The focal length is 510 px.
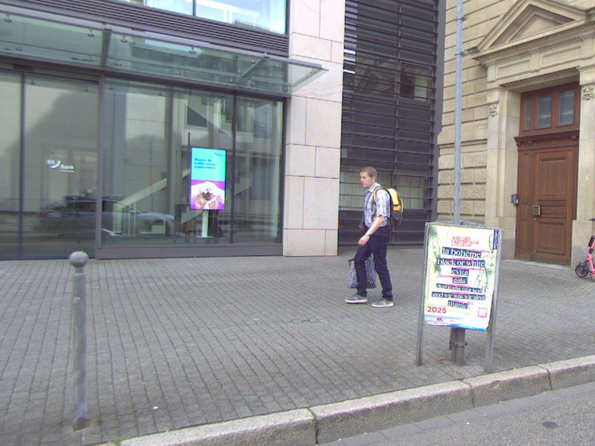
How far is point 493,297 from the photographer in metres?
7.00

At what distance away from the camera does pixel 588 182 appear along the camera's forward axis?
933 centimetres

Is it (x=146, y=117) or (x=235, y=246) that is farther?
(x=146, y=117)

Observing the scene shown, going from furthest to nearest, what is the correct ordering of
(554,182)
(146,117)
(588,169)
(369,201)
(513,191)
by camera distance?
1. (146,117)
2. (513,191)
3. (554,182)
4. (588,169)
5. (369,201)

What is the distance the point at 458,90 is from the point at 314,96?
278 inches

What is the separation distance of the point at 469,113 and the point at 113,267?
29.0 feet

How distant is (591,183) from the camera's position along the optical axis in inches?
367

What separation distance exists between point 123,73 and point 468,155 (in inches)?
313

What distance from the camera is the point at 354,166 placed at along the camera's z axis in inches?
535

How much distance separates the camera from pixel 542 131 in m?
10.8

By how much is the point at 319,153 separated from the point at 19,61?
5.67 metres

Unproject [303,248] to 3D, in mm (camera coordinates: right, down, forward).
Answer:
(169, 541, 11348)

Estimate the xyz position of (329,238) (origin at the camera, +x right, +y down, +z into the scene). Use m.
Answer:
(0.75, 0.33, 11.55)

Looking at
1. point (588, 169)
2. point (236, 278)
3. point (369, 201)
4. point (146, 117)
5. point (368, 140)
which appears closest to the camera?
point (369, 201)

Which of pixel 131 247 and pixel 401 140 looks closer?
pixel 131 247

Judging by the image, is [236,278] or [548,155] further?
[548,155]

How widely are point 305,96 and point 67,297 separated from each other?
644 centimetres

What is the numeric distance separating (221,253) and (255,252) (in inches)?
26.8

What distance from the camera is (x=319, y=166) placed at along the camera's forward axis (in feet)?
37.2

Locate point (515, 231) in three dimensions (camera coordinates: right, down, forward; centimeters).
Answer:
(528, 21, 1170)

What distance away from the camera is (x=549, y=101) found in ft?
35.6

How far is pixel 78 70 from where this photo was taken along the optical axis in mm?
9936

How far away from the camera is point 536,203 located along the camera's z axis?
1113cm
